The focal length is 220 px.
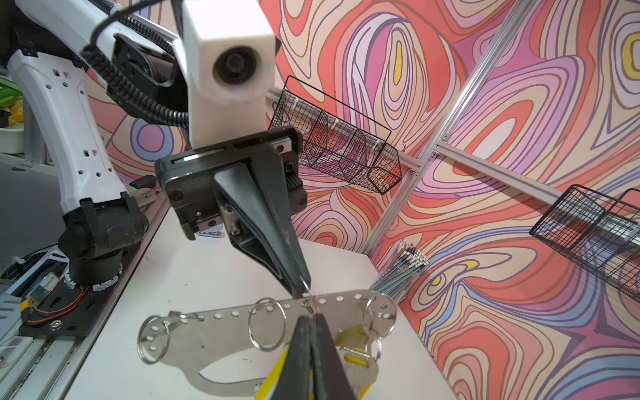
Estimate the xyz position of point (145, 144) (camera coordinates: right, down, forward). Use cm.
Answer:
(-42.0, -13.6, 58.5)

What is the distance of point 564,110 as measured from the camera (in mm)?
523

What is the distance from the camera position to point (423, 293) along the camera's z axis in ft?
2.26

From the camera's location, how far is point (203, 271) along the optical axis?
49.1cm

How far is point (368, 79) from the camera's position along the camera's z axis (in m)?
0.65

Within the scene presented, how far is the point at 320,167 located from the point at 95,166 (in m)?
0.52

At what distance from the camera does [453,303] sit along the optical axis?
0.61 meters

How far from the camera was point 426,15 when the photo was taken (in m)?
0.61

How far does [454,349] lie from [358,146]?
0.58 m

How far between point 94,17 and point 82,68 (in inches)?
5.30

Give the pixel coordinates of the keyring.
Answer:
(251, 327)

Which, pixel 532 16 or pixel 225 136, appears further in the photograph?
pixel 532 16

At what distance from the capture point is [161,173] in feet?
0.43

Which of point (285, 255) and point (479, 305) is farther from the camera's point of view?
point (479, 305)

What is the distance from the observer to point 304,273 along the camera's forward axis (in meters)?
0.12

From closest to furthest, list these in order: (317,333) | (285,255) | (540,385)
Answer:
(317,333), (285,255), (540,385)

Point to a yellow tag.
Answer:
[273,383]

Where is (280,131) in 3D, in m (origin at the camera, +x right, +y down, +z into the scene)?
(-0.020, -0.048, 0.170)

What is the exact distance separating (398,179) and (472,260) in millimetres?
283
